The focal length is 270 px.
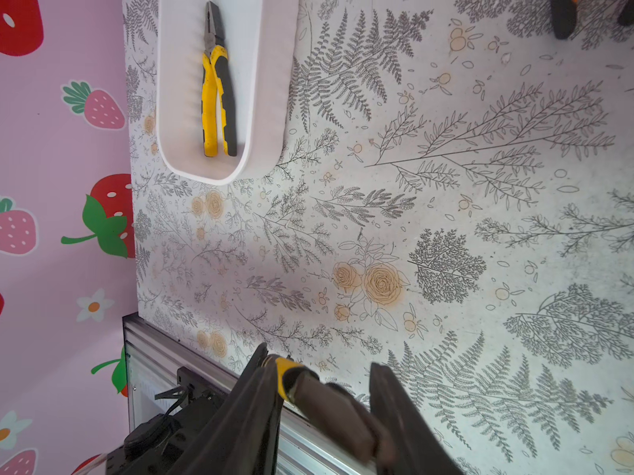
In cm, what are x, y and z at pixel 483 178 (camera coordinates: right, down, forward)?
(13.2, -4.4, 21.0)

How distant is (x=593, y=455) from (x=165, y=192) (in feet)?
1.856

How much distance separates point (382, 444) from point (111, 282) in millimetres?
664

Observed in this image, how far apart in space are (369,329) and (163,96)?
0.343 meters

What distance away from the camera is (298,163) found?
302 millimetres

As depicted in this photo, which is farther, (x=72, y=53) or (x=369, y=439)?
(x=72, y=53)

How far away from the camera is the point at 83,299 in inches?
20.77

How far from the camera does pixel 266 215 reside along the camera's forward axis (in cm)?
33.7

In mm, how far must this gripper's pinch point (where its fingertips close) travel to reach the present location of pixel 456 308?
180

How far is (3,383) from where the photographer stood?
0.451m

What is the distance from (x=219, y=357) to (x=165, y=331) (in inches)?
6.18

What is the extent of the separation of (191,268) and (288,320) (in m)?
0.202

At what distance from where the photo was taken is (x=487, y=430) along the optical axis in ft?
0.743

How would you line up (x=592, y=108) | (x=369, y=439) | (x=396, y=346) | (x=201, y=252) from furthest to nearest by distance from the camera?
(x=201, y=252)
(x=396, y=346)
(x=592, y=108)
(x=369, y=439)

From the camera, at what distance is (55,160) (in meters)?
0.465

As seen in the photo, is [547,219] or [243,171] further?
[243,171]

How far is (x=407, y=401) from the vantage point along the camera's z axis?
77mm

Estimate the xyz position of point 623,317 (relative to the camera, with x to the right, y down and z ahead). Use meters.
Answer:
(0.203, 0.049, 0.175)

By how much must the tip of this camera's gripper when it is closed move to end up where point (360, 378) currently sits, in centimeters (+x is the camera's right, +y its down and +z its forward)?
(4.5, 9.3, 19.4)

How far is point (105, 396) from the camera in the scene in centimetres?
58.2

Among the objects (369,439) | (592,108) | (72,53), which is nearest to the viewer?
(369,439)

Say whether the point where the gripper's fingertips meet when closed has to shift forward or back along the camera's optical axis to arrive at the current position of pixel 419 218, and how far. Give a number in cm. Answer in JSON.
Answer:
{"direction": "forward", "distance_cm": 14.3}

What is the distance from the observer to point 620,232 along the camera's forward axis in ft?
0.563

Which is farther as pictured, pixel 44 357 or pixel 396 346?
pixel 44 357

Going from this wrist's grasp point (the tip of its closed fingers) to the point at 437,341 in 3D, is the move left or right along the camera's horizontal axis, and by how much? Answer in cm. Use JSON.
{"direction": "right", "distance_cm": 10.8}

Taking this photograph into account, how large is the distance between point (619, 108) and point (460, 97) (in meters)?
0.094

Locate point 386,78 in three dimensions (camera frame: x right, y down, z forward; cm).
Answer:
(6.3, -13.5, 24.1)
